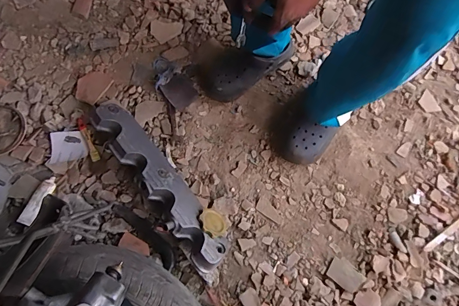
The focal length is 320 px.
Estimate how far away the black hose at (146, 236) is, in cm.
80.6
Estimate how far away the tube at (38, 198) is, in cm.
82.1
